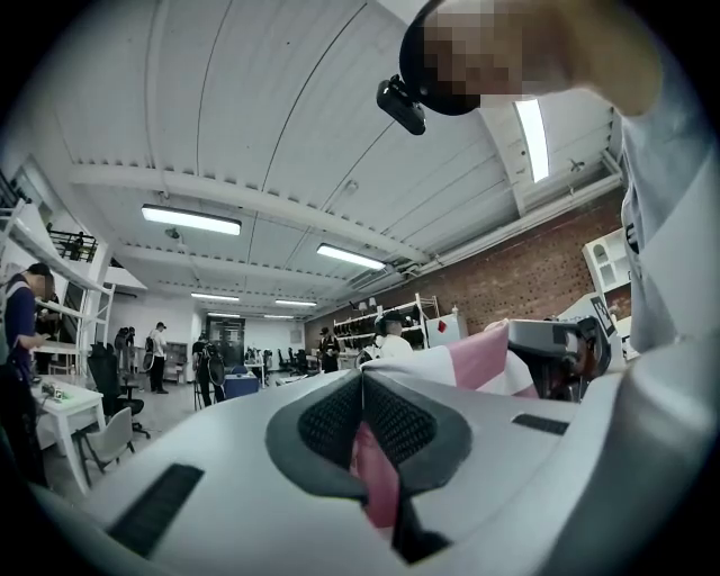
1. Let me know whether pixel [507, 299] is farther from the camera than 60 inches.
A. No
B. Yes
B
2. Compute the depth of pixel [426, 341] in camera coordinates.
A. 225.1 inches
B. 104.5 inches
B
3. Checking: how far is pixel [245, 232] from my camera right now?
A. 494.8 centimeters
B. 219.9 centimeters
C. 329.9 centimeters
B
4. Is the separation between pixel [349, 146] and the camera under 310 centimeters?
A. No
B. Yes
B
